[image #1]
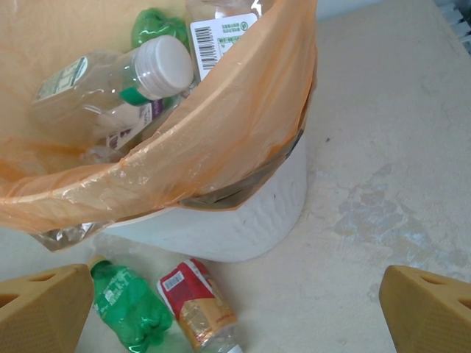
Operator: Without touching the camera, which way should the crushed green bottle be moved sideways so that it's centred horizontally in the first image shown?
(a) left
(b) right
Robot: b
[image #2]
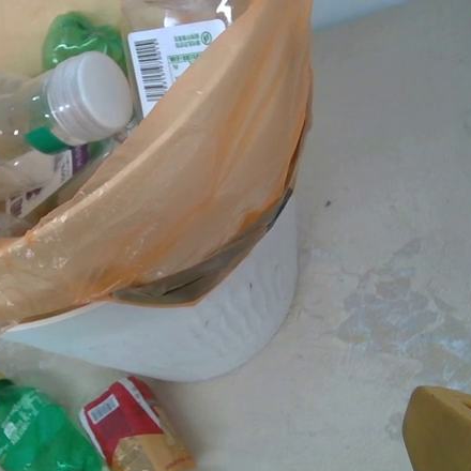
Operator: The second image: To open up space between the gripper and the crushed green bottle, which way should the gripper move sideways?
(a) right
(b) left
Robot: a
